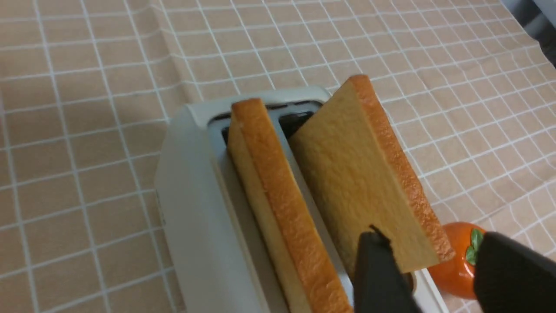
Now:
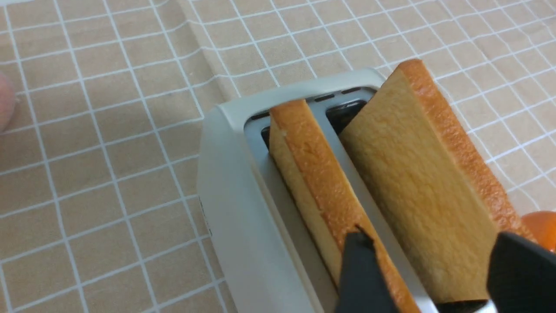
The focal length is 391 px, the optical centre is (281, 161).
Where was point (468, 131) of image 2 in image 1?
[404, 149]
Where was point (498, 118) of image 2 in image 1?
[431, 140]
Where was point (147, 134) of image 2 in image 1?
[111, 130]
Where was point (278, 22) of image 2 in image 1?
[243, 38]
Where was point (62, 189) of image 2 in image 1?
[22, 175]
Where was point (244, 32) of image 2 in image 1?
[213, 45]
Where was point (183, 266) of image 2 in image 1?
[135, 254]
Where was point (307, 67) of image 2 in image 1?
[267, 80]
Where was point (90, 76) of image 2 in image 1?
[61, 71]
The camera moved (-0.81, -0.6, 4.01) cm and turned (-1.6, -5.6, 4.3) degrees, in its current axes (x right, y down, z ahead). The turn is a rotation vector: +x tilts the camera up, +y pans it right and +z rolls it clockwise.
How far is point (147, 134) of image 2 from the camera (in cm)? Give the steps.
Match in image 1: (111, 130)
Lens distortion: small
With the camera's turn undone = (111, 130) rotated by (1.6, 5.6, -4.3) degrees = (152, 131)
Parallax in x = 152 − 147 = 5 px, too small to triangulate
Depth ≈ 37.0 cm
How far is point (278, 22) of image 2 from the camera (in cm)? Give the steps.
Match in image 1: (243, 38)
Lens distortion: small
With the camera's turn undone = (243, 38) rotated by (1.6, 5.6, -4.3) degrees = (272, 28)
Parallax in x = 272 − 278 = -6 px, too small to triangulate
Depth ≈ 49.9 cm
